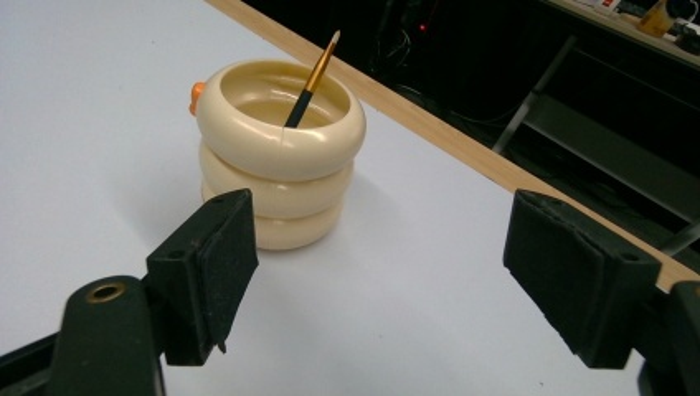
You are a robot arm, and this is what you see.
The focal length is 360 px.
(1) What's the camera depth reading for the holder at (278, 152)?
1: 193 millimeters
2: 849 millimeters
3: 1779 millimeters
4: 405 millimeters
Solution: 1
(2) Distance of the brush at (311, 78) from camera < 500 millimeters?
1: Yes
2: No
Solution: 1
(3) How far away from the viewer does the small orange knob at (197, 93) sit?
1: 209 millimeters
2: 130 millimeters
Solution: 1
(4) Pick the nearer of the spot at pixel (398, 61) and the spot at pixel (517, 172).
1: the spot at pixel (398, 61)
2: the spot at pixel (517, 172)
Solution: 2
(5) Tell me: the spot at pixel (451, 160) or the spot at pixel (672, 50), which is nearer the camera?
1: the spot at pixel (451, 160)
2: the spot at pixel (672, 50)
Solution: 1
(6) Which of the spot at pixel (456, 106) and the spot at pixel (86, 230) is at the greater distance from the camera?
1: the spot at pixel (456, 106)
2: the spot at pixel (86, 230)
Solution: 1
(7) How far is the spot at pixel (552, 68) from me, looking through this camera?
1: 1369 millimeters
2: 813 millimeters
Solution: 1
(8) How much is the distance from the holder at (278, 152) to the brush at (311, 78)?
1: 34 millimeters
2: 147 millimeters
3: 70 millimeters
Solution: 3
